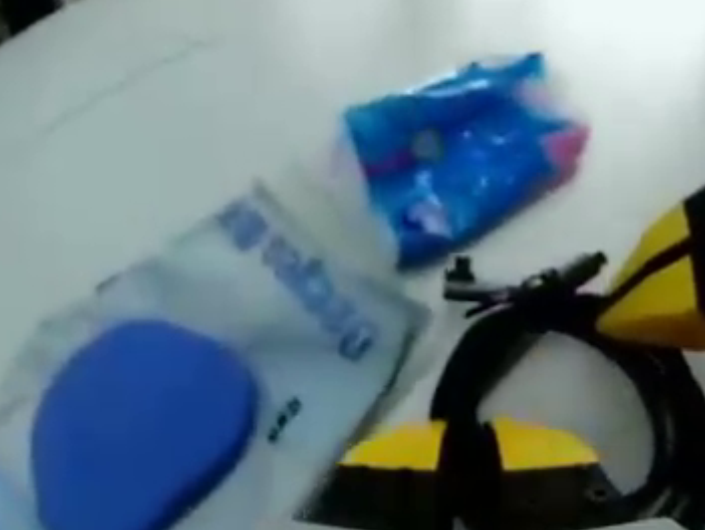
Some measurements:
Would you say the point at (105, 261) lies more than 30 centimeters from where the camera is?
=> no
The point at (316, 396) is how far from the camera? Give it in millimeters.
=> Depth: 134 millimeters.
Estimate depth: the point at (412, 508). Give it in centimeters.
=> 7.1 centimeters or so.
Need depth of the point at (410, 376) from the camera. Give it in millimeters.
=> Somewhere near 145 millimeters.
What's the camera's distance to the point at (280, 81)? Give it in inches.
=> Around 10.8 inches.
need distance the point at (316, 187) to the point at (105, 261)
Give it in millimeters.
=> Around 115 millimeters, point to point.
